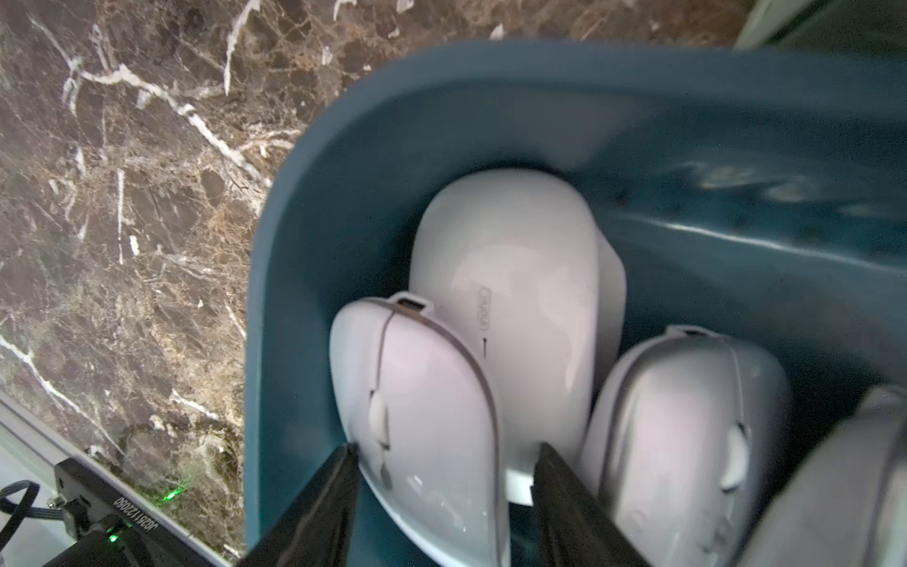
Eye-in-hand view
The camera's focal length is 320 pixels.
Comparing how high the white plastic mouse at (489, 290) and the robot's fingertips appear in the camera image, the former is higher.
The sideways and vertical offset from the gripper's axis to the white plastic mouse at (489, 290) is 1.2 cm to the right and 4.8 cm up.
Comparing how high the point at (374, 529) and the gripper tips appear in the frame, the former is lower.
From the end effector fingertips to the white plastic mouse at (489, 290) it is 5.1 cm.
